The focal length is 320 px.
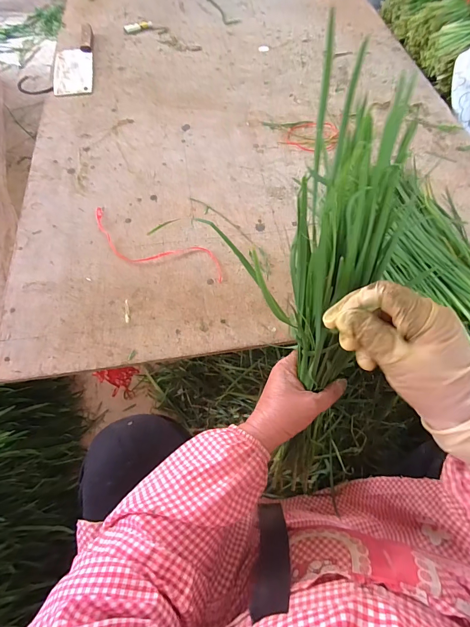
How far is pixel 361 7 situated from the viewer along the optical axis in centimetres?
91.6

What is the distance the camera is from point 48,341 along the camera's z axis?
0.470m

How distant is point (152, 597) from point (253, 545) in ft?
0.517

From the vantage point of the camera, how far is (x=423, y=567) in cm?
30.7

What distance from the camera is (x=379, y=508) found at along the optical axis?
45.4 centimetres

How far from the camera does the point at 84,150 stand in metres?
0.656

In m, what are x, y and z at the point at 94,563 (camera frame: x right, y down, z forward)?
(-0.113, 0.200, 0.258)

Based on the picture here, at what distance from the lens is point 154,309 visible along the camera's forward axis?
19.55 inches

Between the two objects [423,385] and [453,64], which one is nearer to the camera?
[423,385]

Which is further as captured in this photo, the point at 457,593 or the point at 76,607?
the point at 457,593

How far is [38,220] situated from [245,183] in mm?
380

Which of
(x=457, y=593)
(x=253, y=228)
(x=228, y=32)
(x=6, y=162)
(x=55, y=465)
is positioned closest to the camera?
(x=457, y=593)

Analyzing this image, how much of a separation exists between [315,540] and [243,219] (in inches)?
18.85

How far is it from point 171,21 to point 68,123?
49.8cm

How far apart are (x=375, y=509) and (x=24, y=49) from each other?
219.0 centimetres

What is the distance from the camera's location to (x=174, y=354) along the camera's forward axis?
46.2cm

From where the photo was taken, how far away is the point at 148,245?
21.60 inches

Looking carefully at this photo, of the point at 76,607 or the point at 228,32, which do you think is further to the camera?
the point at 228,32

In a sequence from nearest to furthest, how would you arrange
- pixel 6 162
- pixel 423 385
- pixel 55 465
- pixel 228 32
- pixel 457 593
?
pixel 423 385
pixel 457 593
pixel 55 465
pixel 228 32
pixel 6 162

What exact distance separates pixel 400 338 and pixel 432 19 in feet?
3.052

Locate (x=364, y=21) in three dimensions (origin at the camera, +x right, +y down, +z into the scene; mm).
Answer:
(359, -811, 894)

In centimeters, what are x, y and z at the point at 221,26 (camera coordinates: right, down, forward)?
(-3.8, -79.2, 89.0)

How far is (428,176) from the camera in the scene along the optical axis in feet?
2.068
